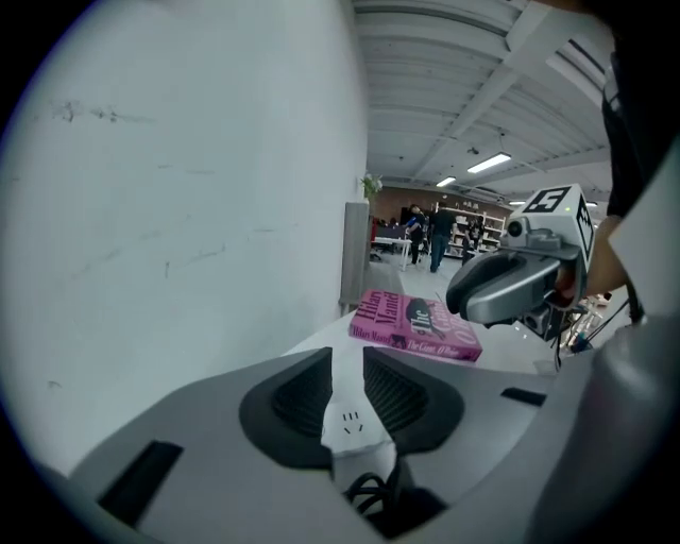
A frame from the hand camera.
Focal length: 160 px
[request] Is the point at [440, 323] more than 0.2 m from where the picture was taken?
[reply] Yep.
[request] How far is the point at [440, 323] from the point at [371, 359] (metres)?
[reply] 0.264
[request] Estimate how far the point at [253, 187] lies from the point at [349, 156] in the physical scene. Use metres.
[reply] 0.820
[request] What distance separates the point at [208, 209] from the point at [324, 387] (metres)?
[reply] 0.222
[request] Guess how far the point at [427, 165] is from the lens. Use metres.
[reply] 3.265
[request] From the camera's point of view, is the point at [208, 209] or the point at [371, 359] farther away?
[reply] point at [208, 209]
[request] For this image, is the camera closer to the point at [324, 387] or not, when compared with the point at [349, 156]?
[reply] Yep.
